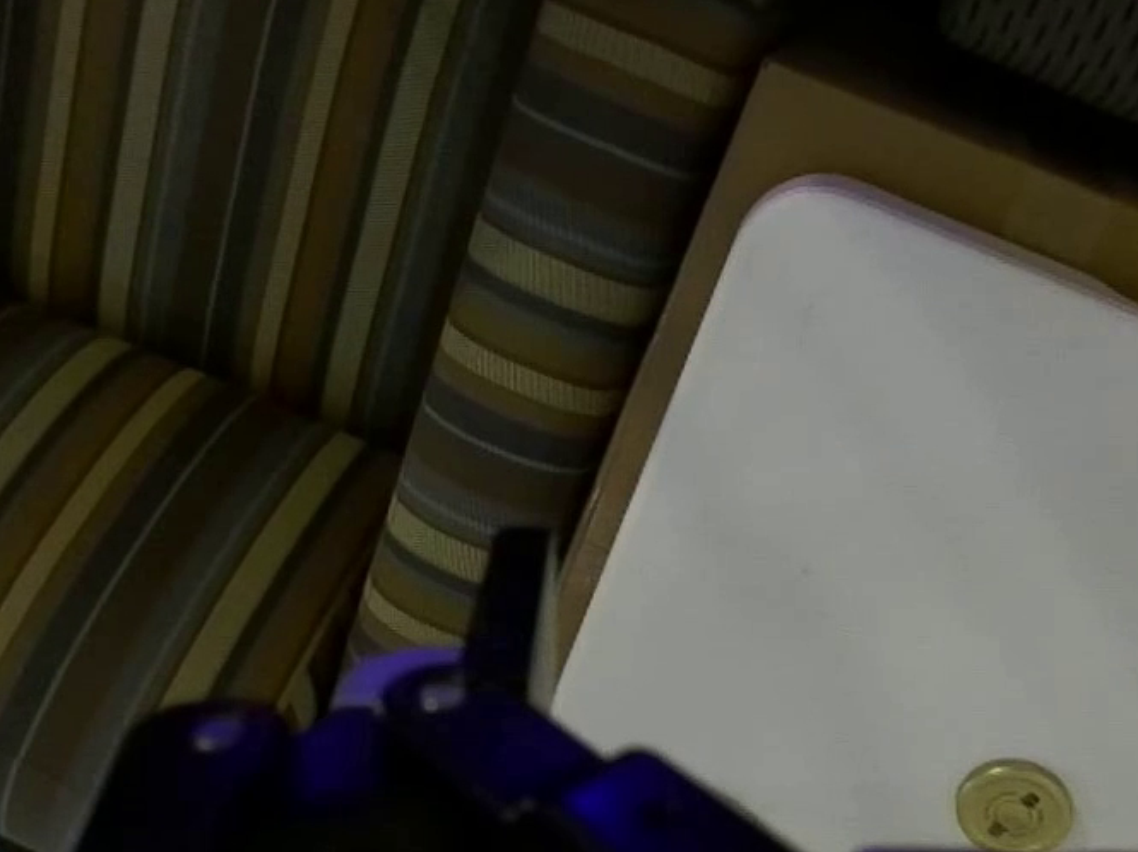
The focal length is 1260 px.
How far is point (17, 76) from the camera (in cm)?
98.5
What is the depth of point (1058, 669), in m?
0.718
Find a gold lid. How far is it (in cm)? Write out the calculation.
Pixel: (1017, 804)
Endpoints: (957, 807), (1072, 807)
Size in pixels = 1072 - 957 = 115 px
Actual size ≈ 6.7 cm
Distance = focal length × actual size / size in pixels = 1260 × 6.7 / 115 = 73.4 cm
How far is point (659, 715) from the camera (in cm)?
78.7
